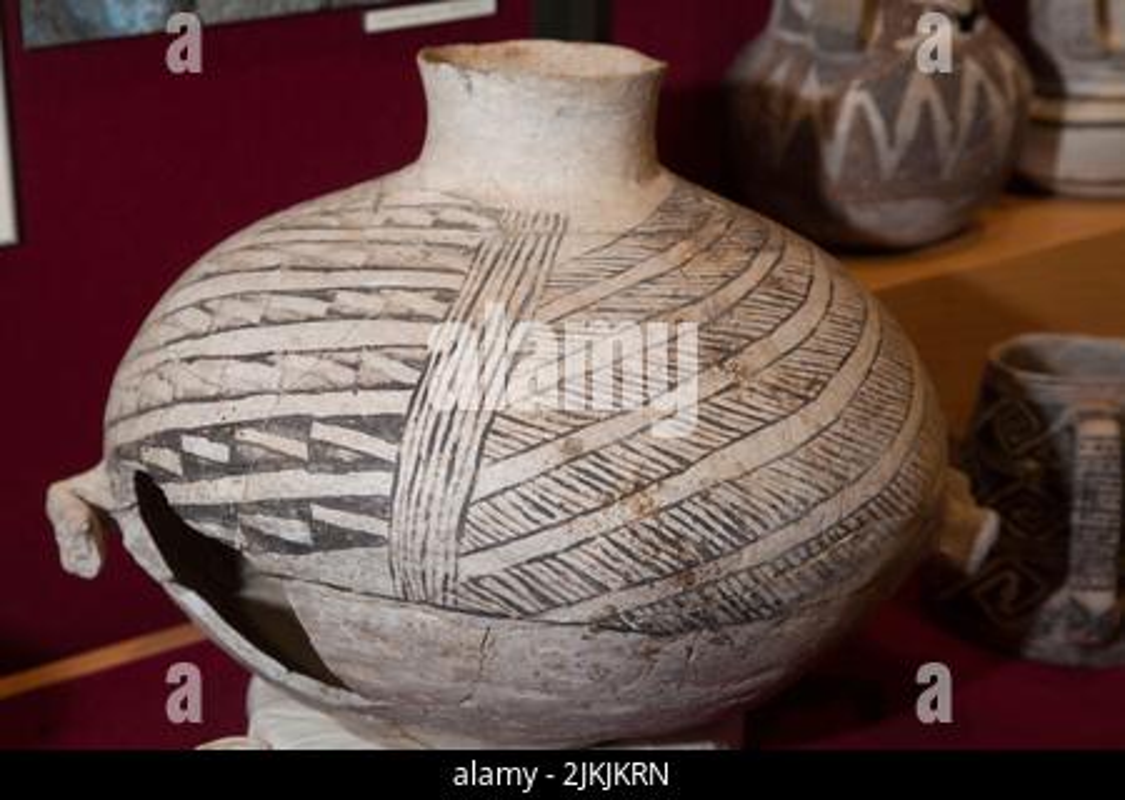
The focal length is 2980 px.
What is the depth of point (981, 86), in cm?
153.4
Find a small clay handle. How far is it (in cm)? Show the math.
Location: (81, 521)
Endpoints: (78, 576), (83, 473)
Size in pixels = √((83 - 78)² + (576 - 473)²) = 103 px
Actual size ≈ 4.2 cm
Distance = focal length · actual size / size in pixels = 2980 · 4.2 / 103 = 121.5 cm
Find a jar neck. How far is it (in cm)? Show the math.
Location: (538, 121)
Endpoints: (431, 118), (653, 121)
Size in pixels = √((653 - 431)² + (121 - 118)²) = 222 px
Actual size ≈ 8.9 cm
Distance = focal length · actual size / size in pixels = 2980 · 8.9 / 222 = 119.5 cm
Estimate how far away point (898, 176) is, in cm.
153.2
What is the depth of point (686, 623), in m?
1.13
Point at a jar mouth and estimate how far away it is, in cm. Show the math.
Location: (546, 61)
Endpoints: (418, 56), (663, 66)
Size in pixels = √((663 - 418)² + (66 - 56)²) = 245 px
Actual size ≈ 10.2 cm
Distance = focal length · actual size / size in pixels = 2980 · 10.2 / 245 = 124.1 cm
